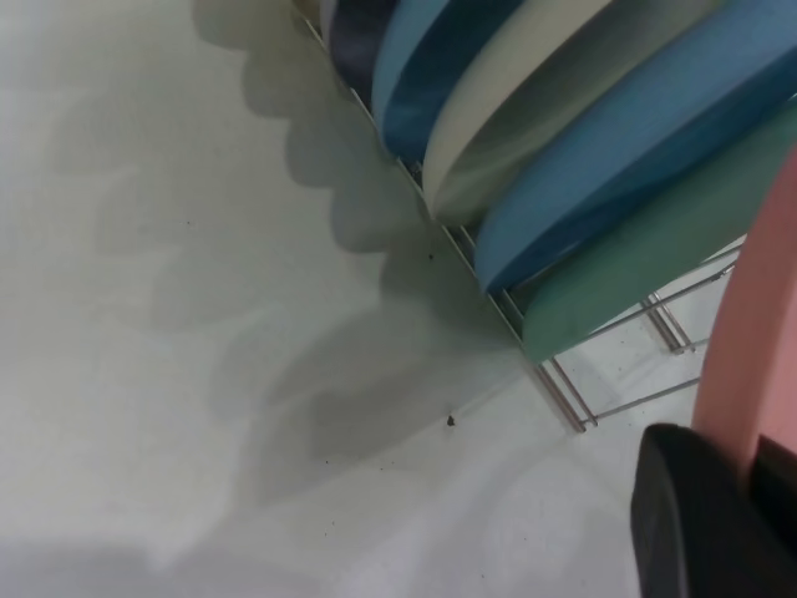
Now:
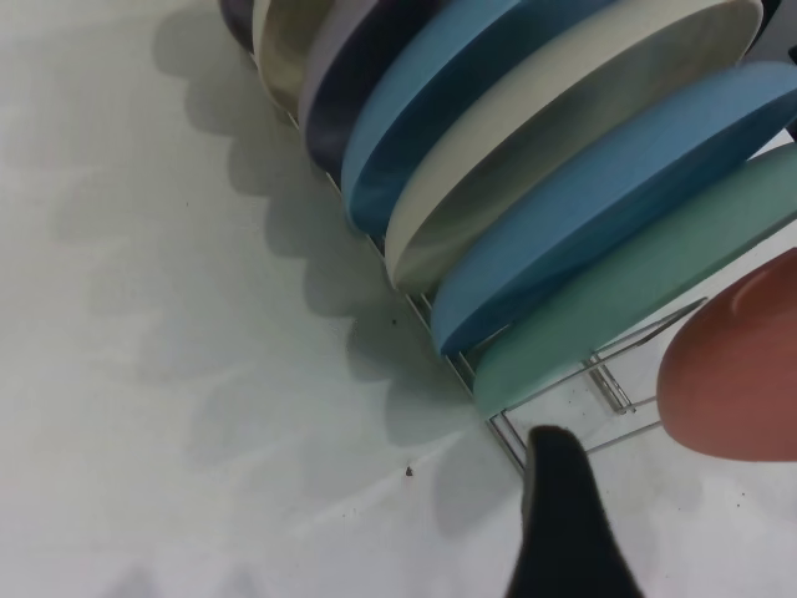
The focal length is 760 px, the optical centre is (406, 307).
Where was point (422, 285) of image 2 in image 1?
[462, 216]
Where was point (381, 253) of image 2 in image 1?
[416, 180]
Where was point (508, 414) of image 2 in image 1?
[558, 357]
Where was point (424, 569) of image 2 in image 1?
[468, 527]
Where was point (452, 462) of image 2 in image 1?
[497, 411]
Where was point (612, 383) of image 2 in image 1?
[671, 322]
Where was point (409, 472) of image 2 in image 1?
[450, 422]
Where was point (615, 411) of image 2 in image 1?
[672, 351]
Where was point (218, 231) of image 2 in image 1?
[234, 157]
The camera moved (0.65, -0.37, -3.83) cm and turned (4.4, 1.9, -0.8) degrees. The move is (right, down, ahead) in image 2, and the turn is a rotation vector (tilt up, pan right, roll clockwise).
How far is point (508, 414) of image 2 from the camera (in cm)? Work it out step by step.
In image 1: (558, 357)
Lens distortion: small
Corrected for the turn = (558, 357) rotated by (-4.4, -1.9, 0.8) degrees = (532, 418)
Parallax in x = 532 − 508 = 24 px
Pixels from centre = 532 − 406 = 126 px
Depth = (focal length × move right − pixels from centre × move ahead) ÷ parallax = (760 × 0.65 − 126 × (-3.83)) ÷ 24 = (494 − (-482.58)) ÷ 24 = 976.58 ÷ 24 = 40.7 cm
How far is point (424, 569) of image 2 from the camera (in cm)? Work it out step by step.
In image 1: (468, 527)
Lens distortion: small
Corrected for the turn = (468, 527) rotated by (-4.4, -1.9, 0.8) degrees = (440, 592)
Parallax in y = 592 − 569 = 23 px
Pixels from centre = 592 − 307 = 285 px
Depth = (focal length × move down − pixels from centre × move ahead) ÷ parallax = (760 × (-0.37) − 285 × (-3.83)) ÷ 23 = (-281.2 − (-1091.55)) ÷ 23 = 810.35 ÷ 23 = 35.2 cm
